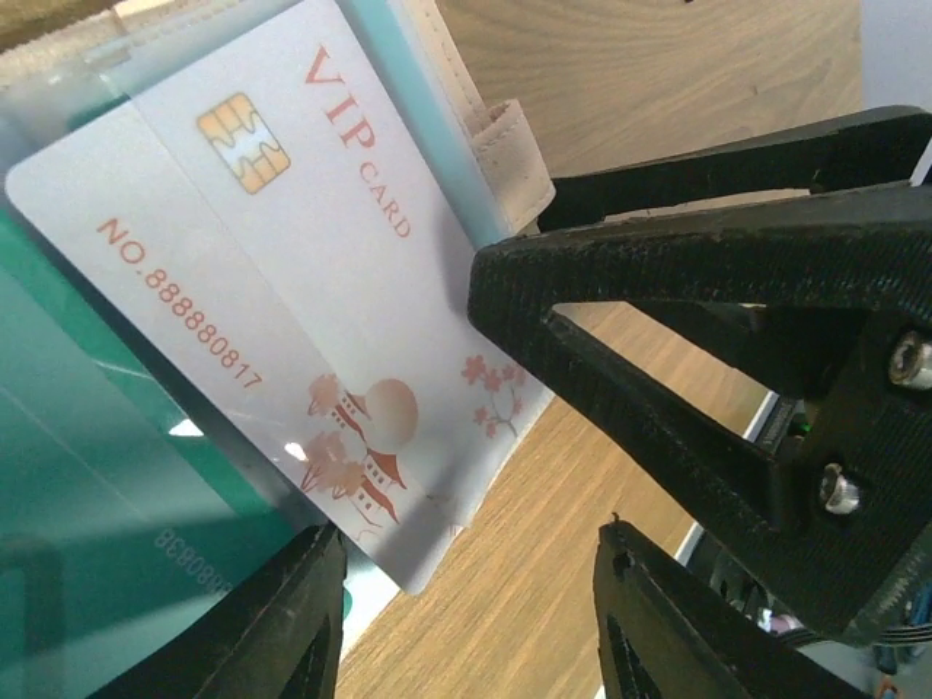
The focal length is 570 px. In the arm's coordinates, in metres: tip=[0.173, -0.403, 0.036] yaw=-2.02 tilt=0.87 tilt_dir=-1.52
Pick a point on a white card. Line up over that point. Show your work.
White card: pixel (257, 210)
Going straight down, the gripper lands at: (422, 542)
Error right in the image ≈ -0.028 m
Error up in the image ≈ 0.055 m
Image right, in the arm's axes = (cos(yaw), sin(yaw)) = (cos(-2.02), sin(-2.02)) = (-0.434, -0.901)
Image up, in the arm's axes = (-sin(yaw), cos(yaw)) = (0.901, -0.434)
Move = error right * image right + error up * image up = -0.028 * (-0.434, -0.901) + 0.055 * (0.901, -0.434) = (0.062, 0.001) m
Target = tip + move = (0.173, -0.403) + (0.062, 0.001) = (0.235, -0.402) m
Distance to move = sqrt(0.062^2 + 0.001^2) = 0.062 m
Lined up before the move (within 0.02 m)? 0.062 >= 0.02, so no
